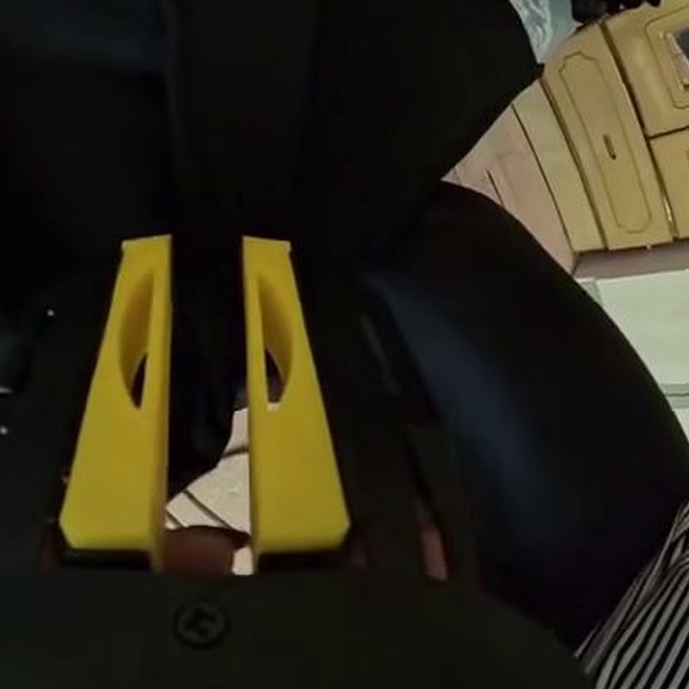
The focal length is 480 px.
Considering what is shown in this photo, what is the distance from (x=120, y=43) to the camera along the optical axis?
0.177 meters

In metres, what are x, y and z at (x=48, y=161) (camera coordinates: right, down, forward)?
(-0.120, -0.075, 0.161)

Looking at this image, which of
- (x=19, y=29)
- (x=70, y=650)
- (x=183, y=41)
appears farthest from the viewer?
(x=183, y=41)

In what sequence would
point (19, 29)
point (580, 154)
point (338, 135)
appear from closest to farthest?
1. point (19, 29)
2. point (338, 135)
3. point (580, 154)

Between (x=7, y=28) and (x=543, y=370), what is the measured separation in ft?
1.185

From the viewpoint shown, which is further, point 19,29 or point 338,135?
point 338,135

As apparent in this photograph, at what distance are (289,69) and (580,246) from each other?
1.954 metres

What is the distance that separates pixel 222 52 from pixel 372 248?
0.488 feet

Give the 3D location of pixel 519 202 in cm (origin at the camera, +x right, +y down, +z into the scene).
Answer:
(62.5, -46.1, 160.5)

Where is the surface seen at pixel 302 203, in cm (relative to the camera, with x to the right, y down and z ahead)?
(-2.1, -7.6, 25.5)

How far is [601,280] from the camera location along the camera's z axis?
5.885 ft

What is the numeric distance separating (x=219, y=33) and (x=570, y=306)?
0.299 m

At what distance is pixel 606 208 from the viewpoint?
68.13 inches

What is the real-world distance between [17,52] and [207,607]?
0.221 metres

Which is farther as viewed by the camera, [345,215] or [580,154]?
[580,154]

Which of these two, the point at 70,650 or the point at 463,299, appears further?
the point at 463,299

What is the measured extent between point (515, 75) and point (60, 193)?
17.84 inches

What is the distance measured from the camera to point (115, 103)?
0.587ft

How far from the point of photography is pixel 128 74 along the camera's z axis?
0.600ft

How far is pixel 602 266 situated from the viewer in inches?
72.13

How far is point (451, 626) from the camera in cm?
5.8

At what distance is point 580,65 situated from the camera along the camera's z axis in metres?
1.410

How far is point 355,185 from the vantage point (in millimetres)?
285
